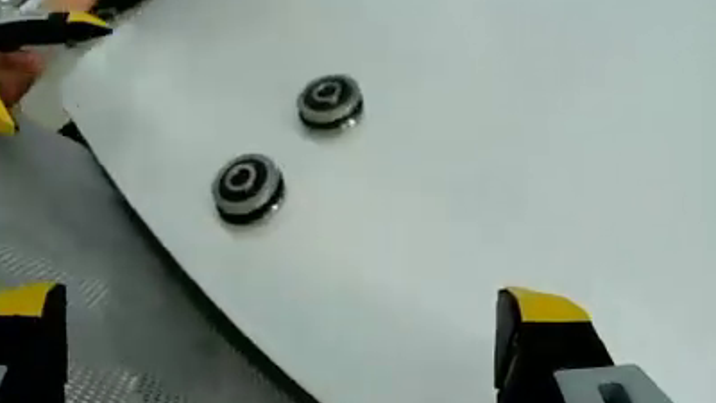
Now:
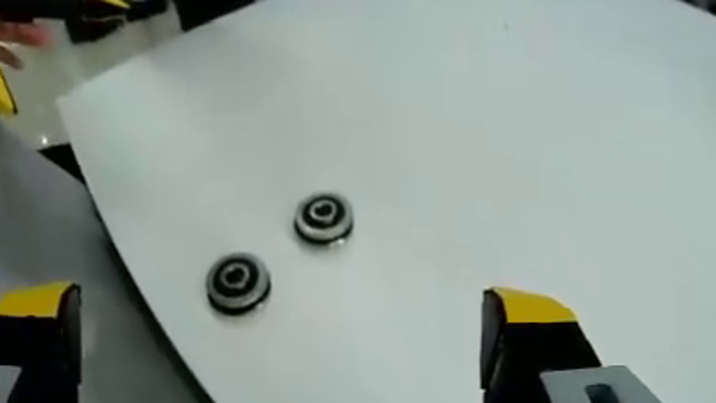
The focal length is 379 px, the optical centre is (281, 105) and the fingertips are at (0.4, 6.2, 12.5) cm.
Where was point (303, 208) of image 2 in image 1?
[305, 94]
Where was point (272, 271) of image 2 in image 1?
[282, 167]
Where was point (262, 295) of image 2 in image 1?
[273, 195]
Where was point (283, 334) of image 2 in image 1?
[297, 237]
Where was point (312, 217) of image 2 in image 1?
[315, 100]
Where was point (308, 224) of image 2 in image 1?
[313, 108]
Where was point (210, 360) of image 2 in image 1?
[225, 281]
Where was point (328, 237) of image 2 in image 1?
[336, 118]
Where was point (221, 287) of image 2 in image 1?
[227, 192]
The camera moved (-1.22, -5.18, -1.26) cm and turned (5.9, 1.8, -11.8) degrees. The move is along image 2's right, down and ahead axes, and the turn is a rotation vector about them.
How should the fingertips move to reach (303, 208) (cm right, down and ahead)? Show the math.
Same point in image 1: (305, 94)
Lens distortion: small
Corrected for the turn = (305, 94) rotated by (-5.9, -1.8, 11.8) degrees = (291, 137)
Shift in y = 137 - 208 = -71 px
Pixels from centre = 137 - 105 = 32 px
Depth = (focal length · move down - pixels from centre · move ahead) / shift = (379 · (-5.18) - 32 · (-1.26)) / (-71) = (-1963.22 - (-40.32)) / (-71) = -1922.9 / (-71) = 27.1 cm
Right of the camera ≈ 1.6 cm
Down from the camera ≈ 7.6 cm
Offset = (right, down, depth) - fingertips = (1.6, 7.6, 27.1) - (0.4, 6.2, 12.5) = (1.2, 1.4, 14.6) cm
If I closed now, would that point be between the fingertips? no
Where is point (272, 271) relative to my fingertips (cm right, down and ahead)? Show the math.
Same point in image 1: (282, 167)
Lens distortion: too large to triangulate
Depth ≈ 24.9 cm
Right of the camera ≈ -0.6 cm
Down from the camera ≈ 11.7 cm
Offset = (right, down, depth) - fingertips = (-0.6, 11.7, 24.9) - (0.4, 6.2, 12.5) = (-1.0, 5.5, 12.4) cm
If I closed now, would that point be between the fingertips? no
